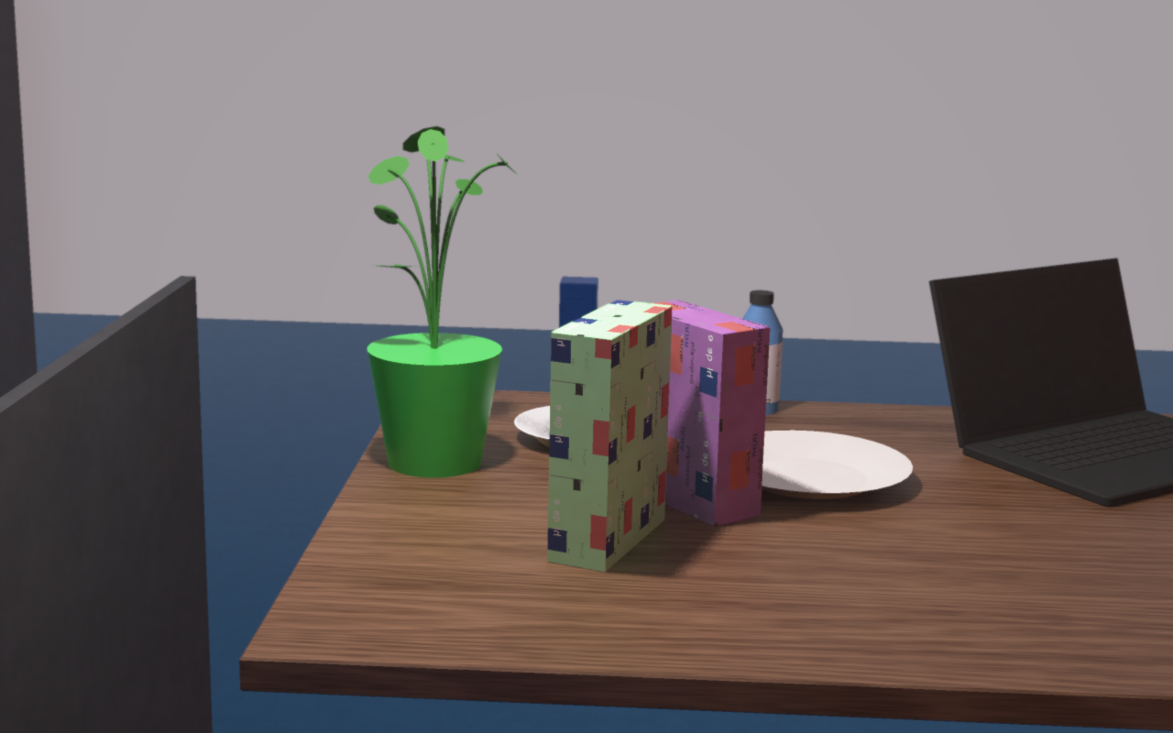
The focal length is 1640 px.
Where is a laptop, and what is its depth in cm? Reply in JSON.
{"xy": [1052, 380], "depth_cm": 199.2}
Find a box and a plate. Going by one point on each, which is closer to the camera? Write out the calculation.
Box: at (608, 432), depth ~ 149.0 cm
Plate: at (827, 464), depth ~ 184.5 cm
Compare the depths: 149.0 < 184.5
Closer to the camera: box
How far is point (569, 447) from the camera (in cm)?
150.9
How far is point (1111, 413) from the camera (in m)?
2.038
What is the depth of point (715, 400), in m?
1.623
